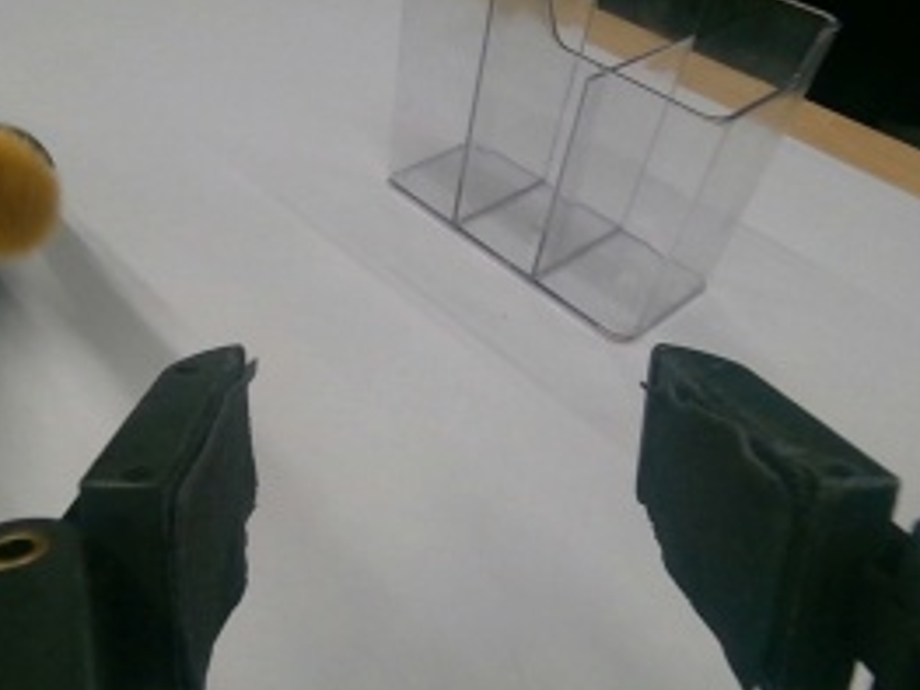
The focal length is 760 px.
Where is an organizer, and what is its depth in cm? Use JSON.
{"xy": [603, 145], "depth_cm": 23.5}
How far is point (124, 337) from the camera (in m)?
0.25
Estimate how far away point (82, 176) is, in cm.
30.7
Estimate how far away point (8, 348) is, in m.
0.24
